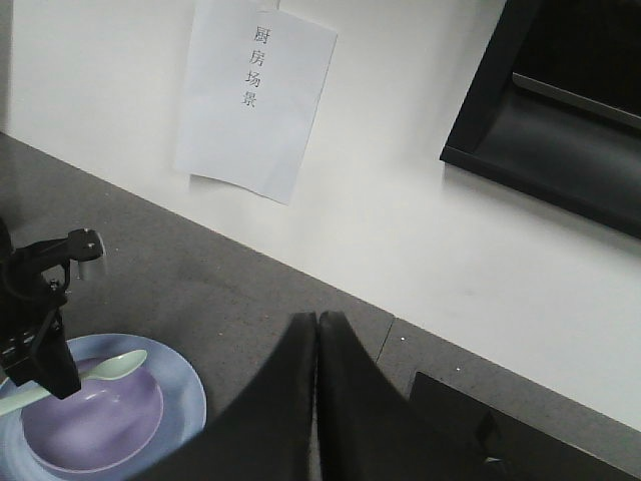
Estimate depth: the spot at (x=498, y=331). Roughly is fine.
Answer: 31 inches
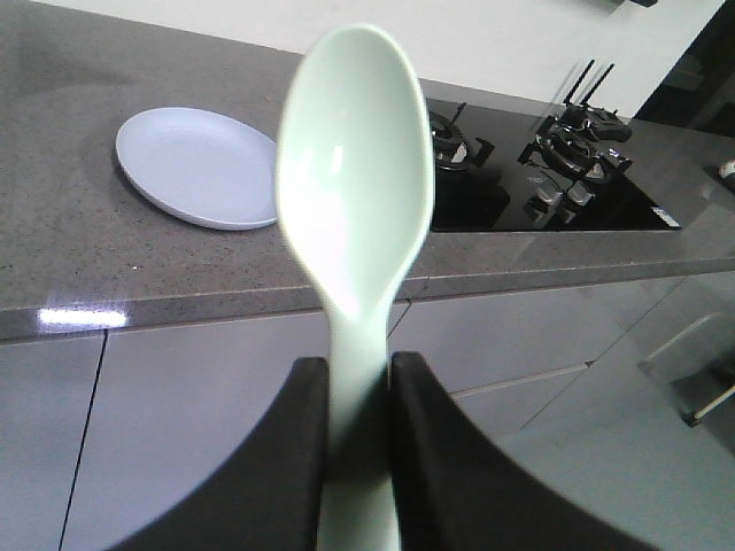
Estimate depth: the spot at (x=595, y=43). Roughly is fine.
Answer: 58 inches
